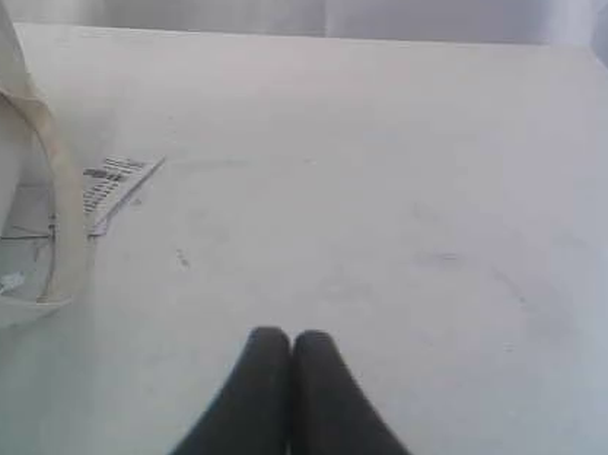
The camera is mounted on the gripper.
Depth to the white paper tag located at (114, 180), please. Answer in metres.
0.486

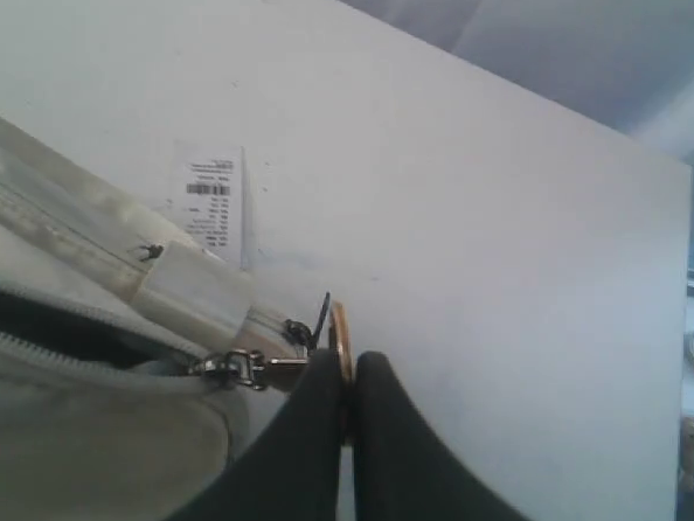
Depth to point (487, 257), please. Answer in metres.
0.466

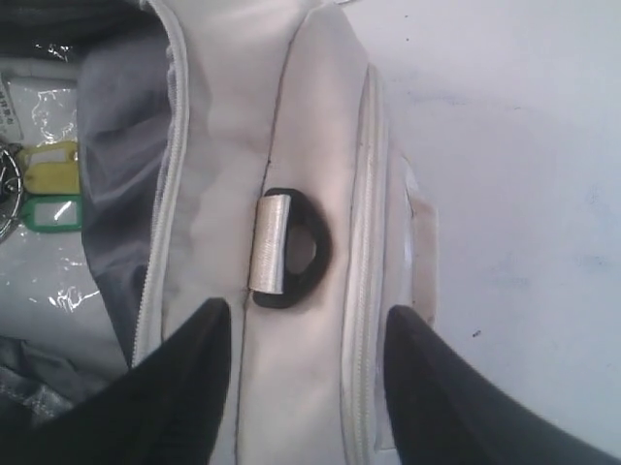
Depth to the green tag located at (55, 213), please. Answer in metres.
0.313

